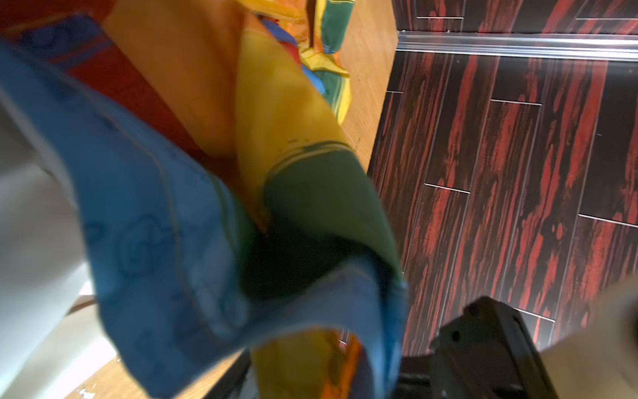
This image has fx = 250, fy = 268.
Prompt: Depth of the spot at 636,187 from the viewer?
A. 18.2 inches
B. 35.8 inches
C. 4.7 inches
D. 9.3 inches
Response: A.

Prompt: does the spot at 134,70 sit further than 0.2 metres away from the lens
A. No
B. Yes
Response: A.

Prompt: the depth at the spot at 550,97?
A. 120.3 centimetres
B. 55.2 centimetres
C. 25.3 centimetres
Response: B.

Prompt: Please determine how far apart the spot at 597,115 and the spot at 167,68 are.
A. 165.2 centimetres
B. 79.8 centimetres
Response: B.

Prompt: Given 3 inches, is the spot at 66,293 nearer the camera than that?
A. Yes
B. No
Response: B.

